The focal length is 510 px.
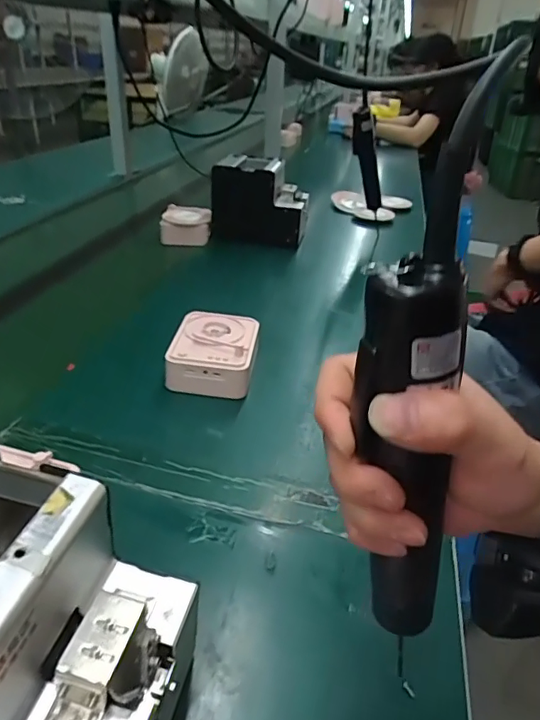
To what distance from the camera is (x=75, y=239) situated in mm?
1339

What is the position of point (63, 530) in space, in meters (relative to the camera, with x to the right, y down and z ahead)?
(-0.100, 0.083, 0.250)

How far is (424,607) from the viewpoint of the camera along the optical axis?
10.39 inches

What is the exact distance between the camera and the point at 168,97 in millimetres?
2602

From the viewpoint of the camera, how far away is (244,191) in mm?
977

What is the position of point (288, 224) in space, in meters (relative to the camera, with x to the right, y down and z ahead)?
(0.036, -0.265, 1.009)

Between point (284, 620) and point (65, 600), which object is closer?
point (65, 600)

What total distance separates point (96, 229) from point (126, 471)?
41.24 inches

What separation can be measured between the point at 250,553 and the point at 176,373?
0.772 feet

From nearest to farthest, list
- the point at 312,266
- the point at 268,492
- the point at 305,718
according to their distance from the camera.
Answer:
1. the point at 305,718
2. the point at 268,492
3. the point at 312,266

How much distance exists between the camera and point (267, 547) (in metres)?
0.424

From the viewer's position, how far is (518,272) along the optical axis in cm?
88.0

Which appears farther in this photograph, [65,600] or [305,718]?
[305,718]

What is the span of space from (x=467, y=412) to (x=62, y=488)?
8.07 inches

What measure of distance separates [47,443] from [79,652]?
0.971 ft

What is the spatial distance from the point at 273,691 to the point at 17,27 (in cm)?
214.1

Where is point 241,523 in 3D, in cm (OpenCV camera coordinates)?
(-2.5, 14.2, 44.5)

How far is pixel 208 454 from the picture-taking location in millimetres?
514

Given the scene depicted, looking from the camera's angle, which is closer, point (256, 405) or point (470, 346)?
point (256, 405)

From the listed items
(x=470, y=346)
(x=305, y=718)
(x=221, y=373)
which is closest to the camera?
(x=305, y=718)

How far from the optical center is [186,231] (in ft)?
3.337

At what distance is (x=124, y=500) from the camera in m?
0.456

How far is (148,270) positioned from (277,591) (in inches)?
29.67
